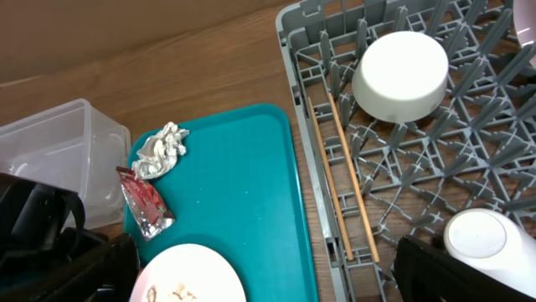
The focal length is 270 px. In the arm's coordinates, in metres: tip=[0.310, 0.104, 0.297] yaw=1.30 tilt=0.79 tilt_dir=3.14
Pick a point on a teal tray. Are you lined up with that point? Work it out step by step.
Teal tray: at (229, 187)
Spot straight below the gripper: (322, 243)
Error right in the picture ~ -0.143 m
Error up in the picture ~ 0.085 m
Picture right, in the arm's axes = (cos(yaw), sin(yaw)) = (cos(1.30), sin(1.30)) = (0.267, 0.964)
Picture up, in the arm's axes = (-sin(yaw), cos(yaw)) = (-0.964, 0.267)
Move = error right * picture right + error up * picture up = -0.143 * (0.267, 0.964) + 0.085 * (-0.964, 0.267) = (-0.120, -0.115) m
Target = tip + move = (0.310, 0.104) + (-0.120, -0.115) = (0.190, -0.011) m
Distance to move = sqrt((-0.120)**2 + (-0.115)**2) = 0.166 m
Lined up (within 0.02 m)? 0.166 >= 0.02, so no
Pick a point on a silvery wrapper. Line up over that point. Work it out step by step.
Silvery wrapper: at (159, 153)
Spot straight below the gripper: (322, 243)
Error right in the picture ~ -0.262 m
Error up in the picture ~ 0.141 m
Picture right, in the arm's axes = (cos(yaw), sin(yaw)) = (cos(1.30), sin(1.30)) = (0.267, 0.964)
Picture up, in the arm's axes = (-sin(yaw), cos(yaw)) = (-0.964, 0.267)
Move = error right * picture right + error up * picture up = -0.262 * (0.267, 0.964) + 0.141 * (-0.964, 0.267) = (-0.206, -0.215) m
Target = tip + move = (0.310, 0.104) + (-0.206, -0.215) = (0.104, -0.111) m
Distance to move = sqrt((-0.206)**2 + (-0.215)**2) = 0.298 m
Lined up to begin with (within 0.02 m)? 0.298 >= 0.02, so no
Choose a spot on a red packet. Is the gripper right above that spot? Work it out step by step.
Red packet: at (153, 216)
Spot straight below the gripper: (322, 243)
Error right in the picture ~ -0.258 m
Error up in the picture ~ 0.037 m
Picture right, in the arm's axes = (cos(yaw), sin(yaw)) = (cos(1.30), sin(1.30)) = (0.267, 0.964)
Picture up, in the arm's axes = (-sin(yaw), cos(yaw)) = (-0.964, 0.267)
Move = error right * picture right + error up * picture up = -0.258 * (0.267, 0.964) + 0.037 * (-0.964, 0.267) = (-0.105, -0.239) m
Target = tip + move = (0.310, 0.104) + (-0.105, -0.239) = (0.205, -0.135) m
Distance to move = sqrt((-0.105)**2 + (-0.239)**2) = 0.261 m
Lined up (within 0.02 m)? 0.261 >= 0.02, so no
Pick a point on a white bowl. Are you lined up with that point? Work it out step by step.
White bowl: at (399, 80)
Spot straight below the gripper: (322, 243)
Error right in the picture ~ 0.107 m
Error up in the picture ~ 0.187 m
Picture right, in the arm's axes = (cos(yaw), sin(yaw)) = (cos(1.30), sin(1.30)) = (0.267, 0.964)
Picture up, in the arm's axes = (-sin(yaw), cos(yaw)) = (-0.964, 0.267)
Move = error right * picture right + error up * picture up = 0.107 * (0.267, 0.964) + 0.187 * (-0.964, 0.267) = (-0.152, 0.153) m
Target = tip + move = (0.310, 0.104) + (-0.152, 0.153) = (0.158, 0.257) m
Distance to move = sqrt((-0.152)**2 + 0.153**2) = 0.216 m
Lined up (within 0.02 m)? 0.216 >= 0.02, so no
